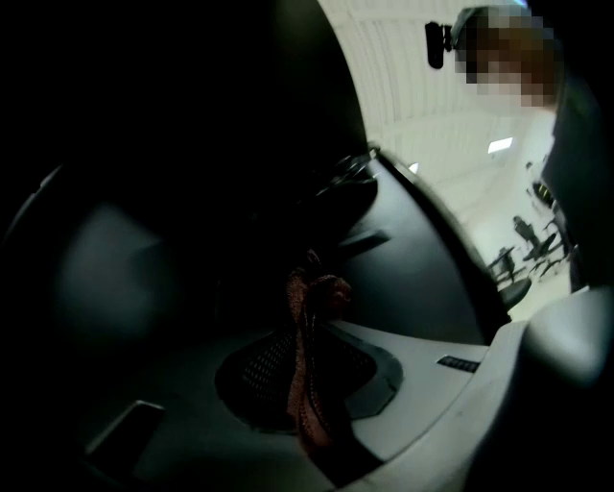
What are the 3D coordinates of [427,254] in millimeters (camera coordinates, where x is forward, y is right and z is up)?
(131, 131, -10)

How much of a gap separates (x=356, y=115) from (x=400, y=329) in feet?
0.885

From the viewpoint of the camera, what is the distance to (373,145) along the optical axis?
0.241 m

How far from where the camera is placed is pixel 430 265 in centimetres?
12.5

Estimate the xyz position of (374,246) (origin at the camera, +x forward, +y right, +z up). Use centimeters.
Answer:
(15.9, 7.8, -0.2)

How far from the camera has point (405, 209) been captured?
0.165 meters

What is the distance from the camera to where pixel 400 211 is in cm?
16.6

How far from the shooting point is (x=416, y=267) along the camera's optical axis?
0.131 metres

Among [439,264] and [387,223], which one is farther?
[387,223]

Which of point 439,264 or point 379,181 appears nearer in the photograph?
point 439,264

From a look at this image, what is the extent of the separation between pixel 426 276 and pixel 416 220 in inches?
2.76

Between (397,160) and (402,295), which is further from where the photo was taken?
(397,160)

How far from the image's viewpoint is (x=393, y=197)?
0.587 ft

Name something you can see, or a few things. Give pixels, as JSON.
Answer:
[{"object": "reddish patterned cloth", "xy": [321, 294]}]

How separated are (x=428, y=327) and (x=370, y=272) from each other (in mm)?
80

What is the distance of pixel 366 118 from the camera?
143.8 centimetres

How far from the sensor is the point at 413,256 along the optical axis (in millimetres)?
137

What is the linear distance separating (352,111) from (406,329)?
27.1 centimetres
